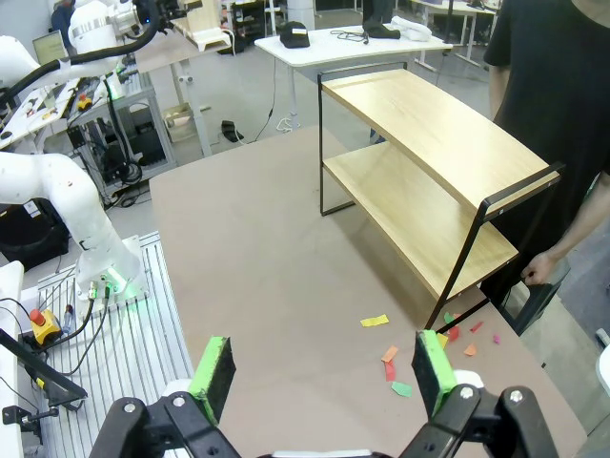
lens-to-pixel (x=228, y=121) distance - 2.7 m
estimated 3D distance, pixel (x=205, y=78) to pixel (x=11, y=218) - 2.8 m
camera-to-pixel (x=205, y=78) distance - 3.7 m
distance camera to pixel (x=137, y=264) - 0.9 m
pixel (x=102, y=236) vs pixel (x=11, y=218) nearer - Pixel (x=102, y=236)
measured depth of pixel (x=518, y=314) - 1.4 m
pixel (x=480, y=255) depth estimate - 0.5 m
